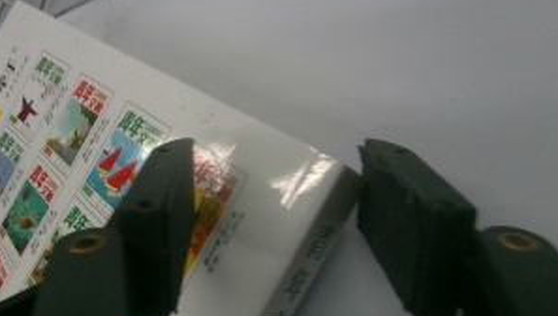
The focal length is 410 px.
Question: Guess how far the point at 506,61 is from the lens. A rough figure will do. Say it as you would aloud.
Answer: Eleven centimetres

Question: Please verify whether the lens is less than 7.3 centimetres from the point at 260,115.
Answer: No

Question: Tell me if the point at 299,8 is nearer to the camera than 36 centimetres.
Answer: Yes

Question: How far away does the point at 4,8 sit from the point where this was shot? A rough figure will do. Say it as you would aloud.
Answer: Thirty-one centimetres

Question: How far into the scene is the point at 108,32, counting from the camera? A rough figure will do. Say it as you would aloud.
Answer: Twenty-two centimetres

Question: Give me the range from the camera to the point at 241,181. A rough figure will do. Say it as you would aloud.
Answer: Ten centimetres

